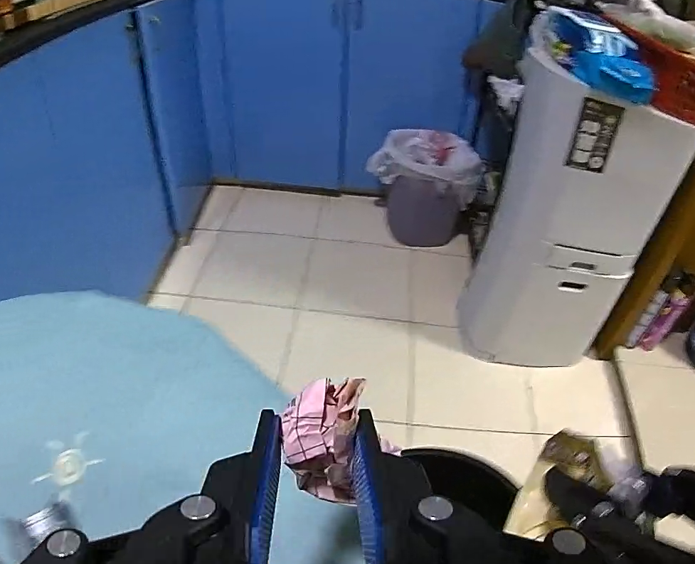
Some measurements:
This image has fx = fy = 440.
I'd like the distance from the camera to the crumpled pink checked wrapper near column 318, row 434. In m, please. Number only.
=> 0.106
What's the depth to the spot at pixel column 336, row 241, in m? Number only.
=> 1.358
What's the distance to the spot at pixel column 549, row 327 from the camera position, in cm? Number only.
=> 95.4
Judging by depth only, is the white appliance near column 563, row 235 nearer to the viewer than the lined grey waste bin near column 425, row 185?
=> Yes.
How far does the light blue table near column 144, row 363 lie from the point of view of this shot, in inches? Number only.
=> 10.8
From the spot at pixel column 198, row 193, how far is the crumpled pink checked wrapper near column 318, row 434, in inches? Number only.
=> 55.6
